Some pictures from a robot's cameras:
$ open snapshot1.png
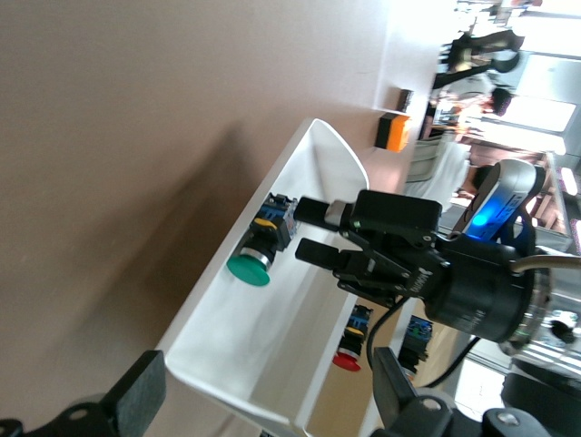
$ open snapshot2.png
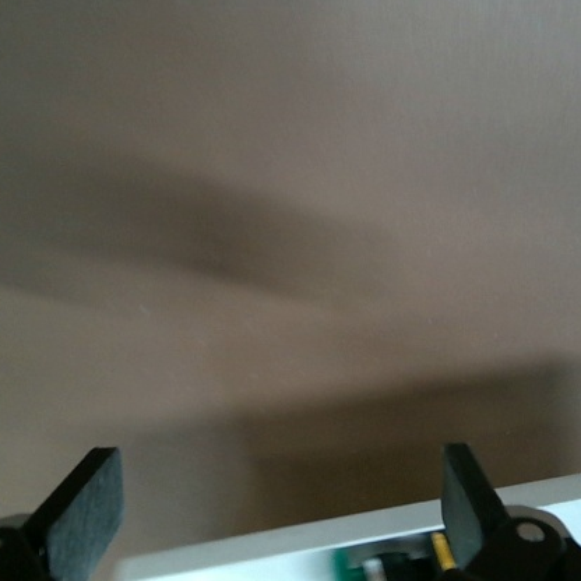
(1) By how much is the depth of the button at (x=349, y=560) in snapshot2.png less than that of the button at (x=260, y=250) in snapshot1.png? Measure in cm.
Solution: 8.1
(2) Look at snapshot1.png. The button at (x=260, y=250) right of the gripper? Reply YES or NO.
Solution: NO.
